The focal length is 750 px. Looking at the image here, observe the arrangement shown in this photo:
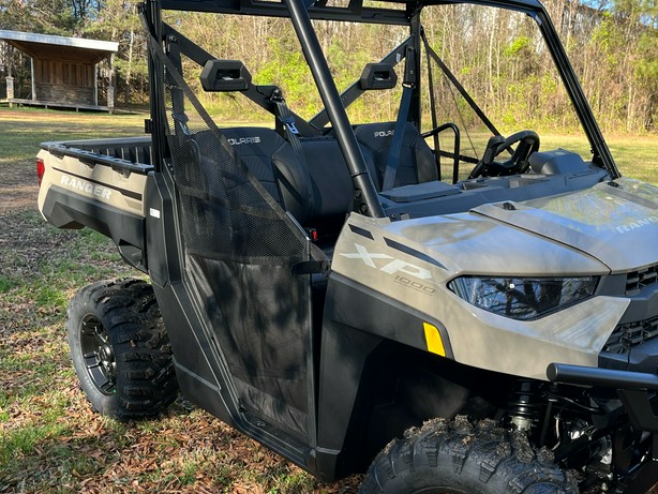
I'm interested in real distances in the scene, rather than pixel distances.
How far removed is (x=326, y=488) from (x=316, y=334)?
1.03 metres

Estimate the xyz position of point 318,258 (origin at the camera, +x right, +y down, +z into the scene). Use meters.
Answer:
(-0.03, 0.04, 2.51)

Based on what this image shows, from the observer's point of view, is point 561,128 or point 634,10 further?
point 634,10

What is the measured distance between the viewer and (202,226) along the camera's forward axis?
9.89ft

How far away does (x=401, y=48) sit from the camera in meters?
3.72

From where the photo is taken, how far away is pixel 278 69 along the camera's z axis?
10.6 ft

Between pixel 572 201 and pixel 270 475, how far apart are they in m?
1.80

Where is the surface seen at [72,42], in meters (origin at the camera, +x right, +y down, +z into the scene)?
(-9.11, -7.26, 27.71)

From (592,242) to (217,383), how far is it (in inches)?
64.2

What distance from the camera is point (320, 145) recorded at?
11.4ft

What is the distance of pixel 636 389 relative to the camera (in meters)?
1.98

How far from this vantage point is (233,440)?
3.71 meters

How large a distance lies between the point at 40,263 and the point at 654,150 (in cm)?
1734

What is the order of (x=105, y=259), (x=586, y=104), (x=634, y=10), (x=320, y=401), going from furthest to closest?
(x=634, y=10), (x=105, y=259), (x=586, y=104), (x=320, y=401)

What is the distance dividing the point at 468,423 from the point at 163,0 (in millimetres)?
2098

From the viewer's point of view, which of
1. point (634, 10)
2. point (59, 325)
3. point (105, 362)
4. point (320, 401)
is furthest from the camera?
point (634, 10)

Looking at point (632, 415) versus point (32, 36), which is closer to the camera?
point (632, 415)

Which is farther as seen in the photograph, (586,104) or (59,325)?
(59,325)

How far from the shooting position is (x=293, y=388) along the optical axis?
2778 mm

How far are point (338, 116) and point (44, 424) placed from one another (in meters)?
2.48

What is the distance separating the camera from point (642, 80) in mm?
25313

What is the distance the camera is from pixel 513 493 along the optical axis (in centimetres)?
210

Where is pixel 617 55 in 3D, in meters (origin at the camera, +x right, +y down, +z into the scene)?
(9.59, -6.36, 24.95)
